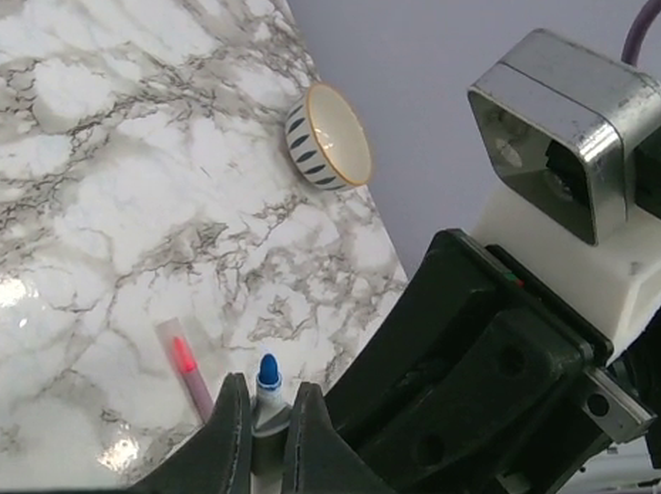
<question>From the tips of the fingers, how far is it to the bright blue cap seen at (269,381)?</question>
<answer>Approximately 0.9 cm.</answer>
